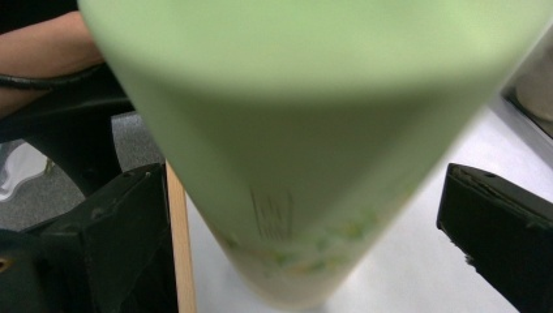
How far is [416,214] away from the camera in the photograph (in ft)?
0.69

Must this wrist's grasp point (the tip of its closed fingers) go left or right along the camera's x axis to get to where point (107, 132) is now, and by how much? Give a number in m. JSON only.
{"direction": "left", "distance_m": 0.226}

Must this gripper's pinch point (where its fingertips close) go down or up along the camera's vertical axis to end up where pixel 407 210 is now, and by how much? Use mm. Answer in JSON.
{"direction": "down", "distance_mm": 35}

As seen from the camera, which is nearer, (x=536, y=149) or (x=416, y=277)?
(x=416, y=277)

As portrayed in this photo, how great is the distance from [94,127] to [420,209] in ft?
1.18

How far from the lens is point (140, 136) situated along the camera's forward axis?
123.2 cm

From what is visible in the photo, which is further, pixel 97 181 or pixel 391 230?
pixel 97 181

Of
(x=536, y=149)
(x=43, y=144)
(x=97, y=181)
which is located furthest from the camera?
(x=97, y=181)

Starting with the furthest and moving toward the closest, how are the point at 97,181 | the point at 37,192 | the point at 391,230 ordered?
1. the point at 37,192
2. the point at 97,181
3. the point at 391,230

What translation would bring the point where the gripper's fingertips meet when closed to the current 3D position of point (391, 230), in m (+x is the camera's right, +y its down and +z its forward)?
(0.075, 0.047, 0.093)

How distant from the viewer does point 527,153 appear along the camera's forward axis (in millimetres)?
237

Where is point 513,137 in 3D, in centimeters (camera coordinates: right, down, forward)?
(20.8, -1.6, 24.7)

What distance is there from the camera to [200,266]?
0.20m

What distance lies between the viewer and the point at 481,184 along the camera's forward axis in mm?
77

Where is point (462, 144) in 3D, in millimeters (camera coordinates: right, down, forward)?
(163, -10, 246)

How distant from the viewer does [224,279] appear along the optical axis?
7.50 inches

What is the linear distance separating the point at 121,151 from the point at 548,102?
1301mm

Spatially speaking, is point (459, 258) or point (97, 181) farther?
point (97, 181)

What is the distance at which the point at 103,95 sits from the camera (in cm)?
26.5

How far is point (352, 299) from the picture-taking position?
0.18 metres

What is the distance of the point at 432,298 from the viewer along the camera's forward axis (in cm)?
17.8

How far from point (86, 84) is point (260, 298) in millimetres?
253

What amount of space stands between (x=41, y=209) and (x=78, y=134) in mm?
993

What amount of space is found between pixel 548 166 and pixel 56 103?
16.97 inches

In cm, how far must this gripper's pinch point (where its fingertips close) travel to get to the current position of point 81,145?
34.8

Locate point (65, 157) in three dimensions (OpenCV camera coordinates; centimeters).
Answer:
(-26.7, 0.1, 35.7)

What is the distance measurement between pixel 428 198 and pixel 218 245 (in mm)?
163
